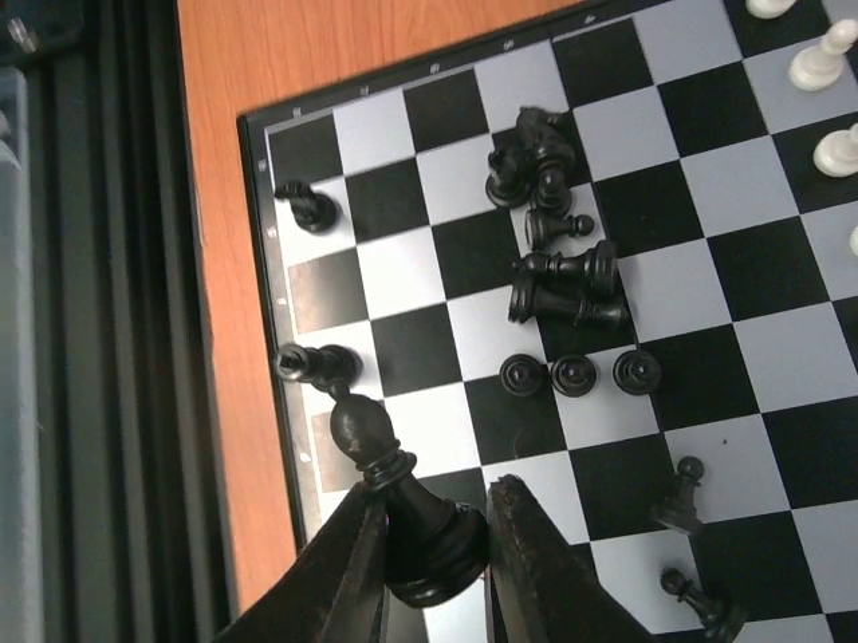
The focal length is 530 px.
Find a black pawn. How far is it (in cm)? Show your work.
Pixel: (436, 555)
Endpoints: (383, 408), (452, 596)
Size in the image = sqrt((452 - 383)^2 + (596 - 408)^2) = 200 px
True size ≈ 3.1 cm
Depth = focal length * true size / size in the image = 530 * 3.1 / 200 = 8.2 cm
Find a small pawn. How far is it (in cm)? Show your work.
Pixel: (835, 154)
Endpoints: (835, 131), (835, 177)
Size in the image = 177 - 131 = 46 px
True size ≈ 1.5 cm
Depth = focal length * true size / size in the image = 530 * 1.5 / 46 = 17.3 cm
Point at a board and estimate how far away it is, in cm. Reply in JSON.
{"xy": [695, 134], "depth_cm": 19.2}
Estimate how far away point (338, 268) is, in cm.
21.4
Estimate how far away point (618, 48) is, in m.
0.20
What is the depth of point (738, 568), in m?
0.17
